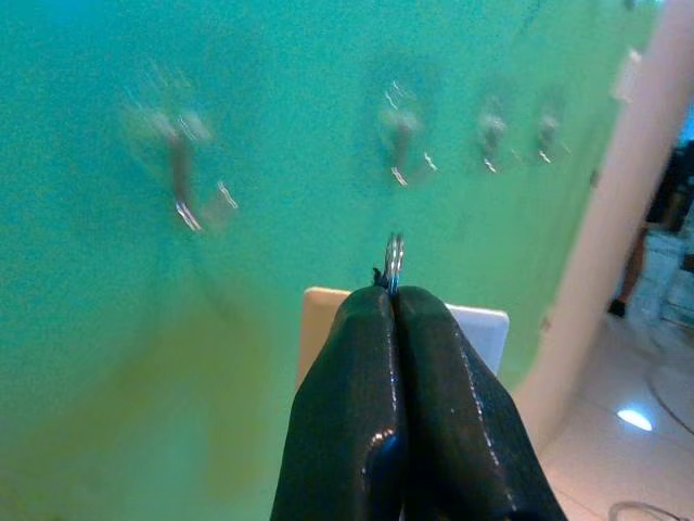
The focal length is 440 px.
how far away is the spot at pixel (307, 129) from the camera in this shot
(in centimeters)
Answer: 15.9 cm
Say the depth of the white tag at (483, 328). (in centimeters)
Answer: 11.0 cm
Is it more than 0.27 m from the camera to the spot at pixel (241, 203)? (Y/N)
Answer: N
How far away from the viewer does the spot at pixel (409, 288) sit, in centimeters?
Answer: 9.8 cm
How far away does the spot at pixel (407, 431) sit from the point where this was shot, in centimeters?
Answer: 6.1 cm
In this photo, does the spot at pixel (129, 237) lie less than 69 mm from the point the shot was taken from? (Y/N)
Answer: N
